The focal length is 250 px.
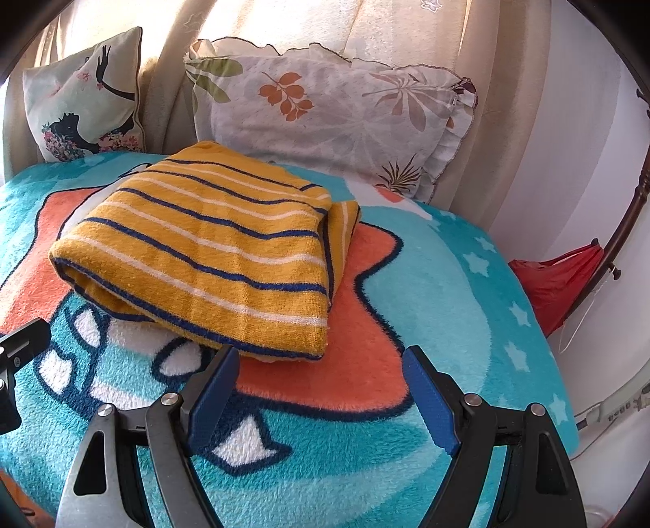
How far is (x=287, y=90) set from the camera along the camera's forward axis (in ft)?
0.944

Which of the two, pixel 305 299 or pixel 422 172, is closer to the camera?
pixel 305 299

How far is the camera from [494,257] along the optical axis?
396mm

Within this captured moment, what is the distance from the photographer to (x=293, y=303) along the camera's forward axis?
0.489ft

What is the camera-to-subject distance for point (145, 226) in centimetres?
14.2

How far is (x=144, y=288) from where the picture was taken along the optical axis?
0.121m

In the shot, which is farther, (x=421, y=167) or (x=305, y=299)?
(x=421, y=167)

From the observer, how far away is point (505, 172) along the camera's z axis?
39.6 cm

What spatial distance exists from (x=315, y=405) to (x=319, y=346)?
0.148 feet

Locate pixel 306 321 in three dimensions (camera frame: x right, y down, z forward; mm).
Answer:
(-8, 24, 142)

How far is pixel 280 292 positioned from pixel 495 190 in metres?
0.541

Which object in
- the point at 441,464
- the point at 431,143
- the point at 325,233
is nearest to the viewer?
the point at 441,464

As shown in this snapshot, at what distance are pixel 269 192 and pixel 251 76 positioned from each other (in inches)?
9.16

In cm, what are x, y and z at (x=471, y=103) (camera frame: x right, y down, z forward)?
(25.2, -29.6, 28.2)

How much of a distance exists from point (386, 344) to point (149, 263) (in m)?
0.186

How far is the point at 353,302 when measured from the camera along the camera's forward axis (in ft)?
0.725

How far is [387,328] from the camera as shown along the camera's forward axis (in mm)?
210
